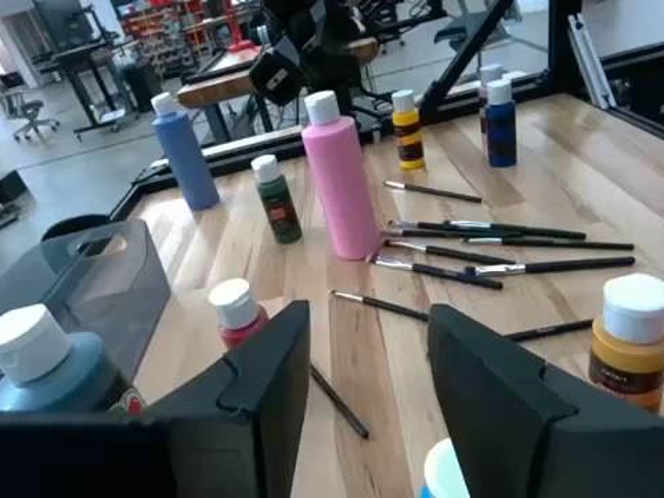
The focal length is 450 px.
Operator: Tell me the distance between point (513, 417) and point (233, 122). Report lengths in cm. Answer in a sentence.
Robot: The vector from point (513, 417) to point (233, 122) has a length of 204.6 centimeters.
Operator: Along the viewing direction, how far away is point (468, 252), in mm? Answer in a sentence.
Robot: Point (468, 252) is at a depth of 424 millimeters.
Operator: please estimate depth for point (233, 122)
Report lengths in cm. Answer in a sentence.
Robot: Point (233, 122) appears at a camera distance of 197.1 centimeters.
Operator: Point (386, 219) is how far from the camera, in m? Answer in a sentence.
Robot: The range from the camera to point (386, 219) is 0.511 meters.
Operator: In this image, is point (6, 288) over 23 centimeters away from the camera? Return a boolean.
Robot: true
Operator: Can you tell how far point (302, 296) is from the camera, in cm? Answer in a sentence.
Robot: From the lens, point (302, 296) is about 42.8 centimeters away.
